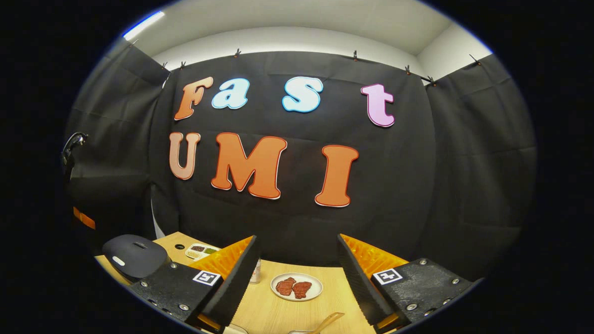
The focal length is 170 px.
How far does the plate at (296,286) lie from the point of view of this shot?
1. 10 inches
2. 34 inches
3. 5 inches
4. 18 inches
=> 4.
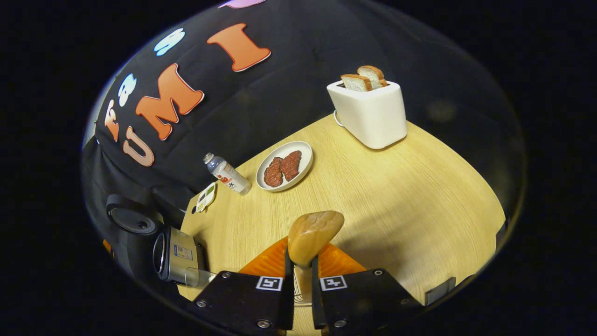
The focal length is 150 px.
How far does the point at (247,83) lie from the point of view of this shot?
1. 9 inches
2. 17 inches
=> 2.
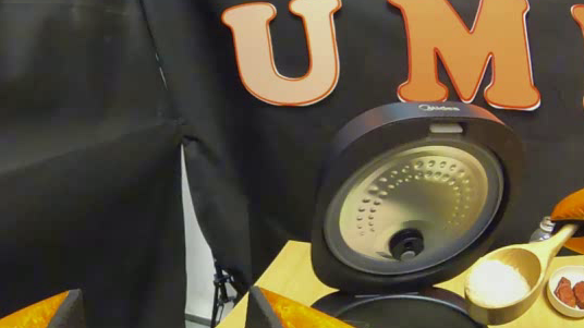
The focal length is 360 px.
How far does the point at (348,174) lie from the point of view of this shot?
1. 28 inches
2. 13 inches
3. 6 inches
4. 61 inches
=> 2.
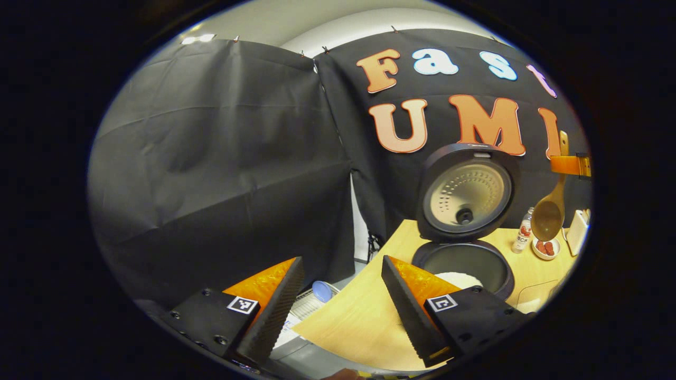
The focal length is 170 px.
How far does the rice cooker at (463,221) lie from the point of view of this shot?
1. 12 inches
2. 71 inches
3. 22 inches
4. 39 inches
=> 1.
